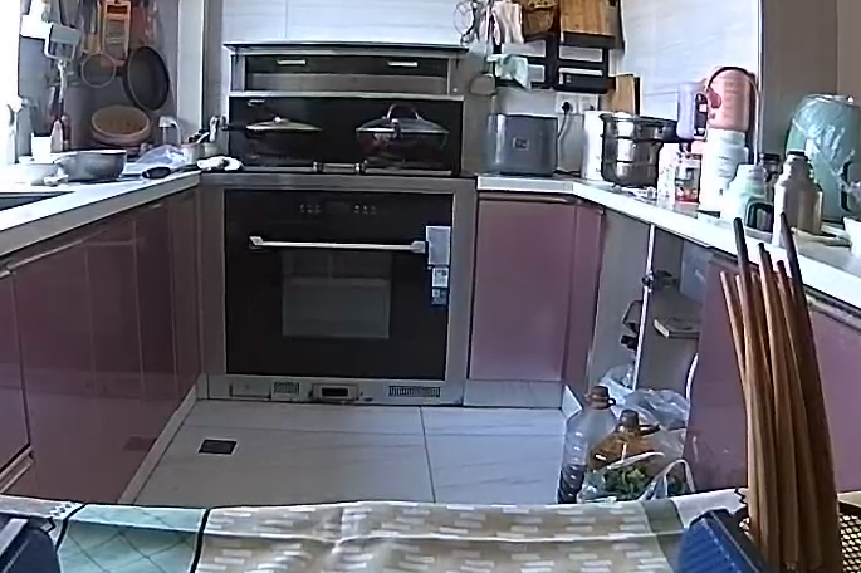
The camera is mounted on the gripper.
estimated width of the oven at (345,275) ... 0.83 m.
